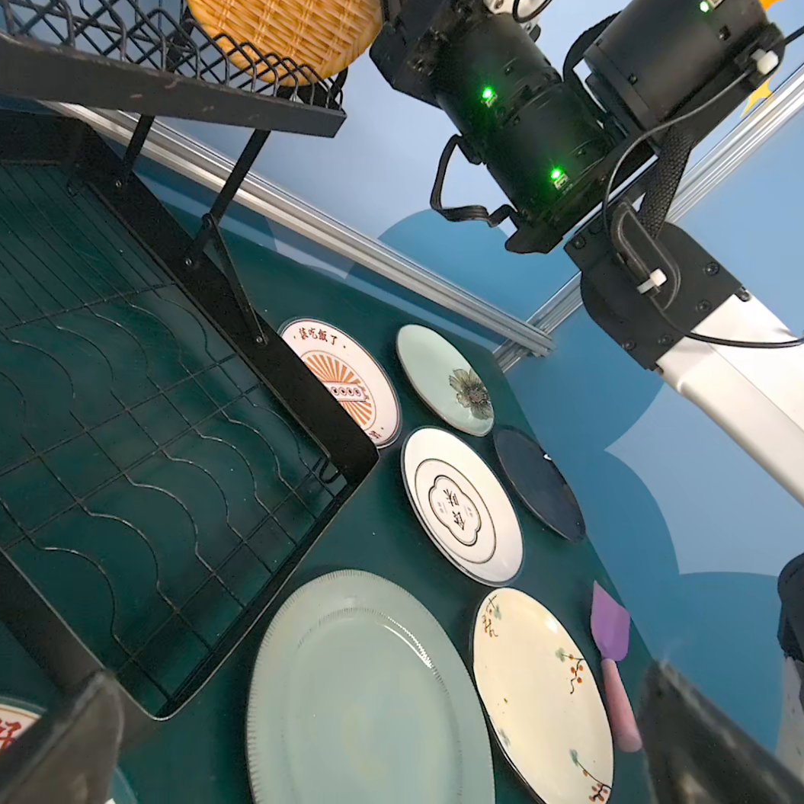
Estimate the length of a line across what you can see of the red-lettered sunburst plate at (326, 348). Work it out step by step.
True size ≈ 17.2 cm
Edges: (302, 318), (398, 429)
Apparent size = √((398 - 302)² + (429 - 318)²) = 147 px
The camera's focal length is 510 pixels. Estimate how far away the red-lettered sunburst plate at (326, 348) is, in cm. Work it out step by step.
Distance from the camera = focal length · true size / apparent size = 510 · 17.2 / 147 = 59.7 cm
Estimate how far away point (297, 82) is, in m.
0.35
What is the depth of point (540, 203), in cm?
25.9
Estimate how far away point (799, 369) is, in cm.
24.1
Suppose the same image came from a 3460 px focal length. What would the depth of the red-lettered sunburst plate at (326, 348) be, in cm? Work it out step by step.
Distance from the camera = focal length · true size / apparent size = 3460 · 17.2 / 147 = 404.8 cm
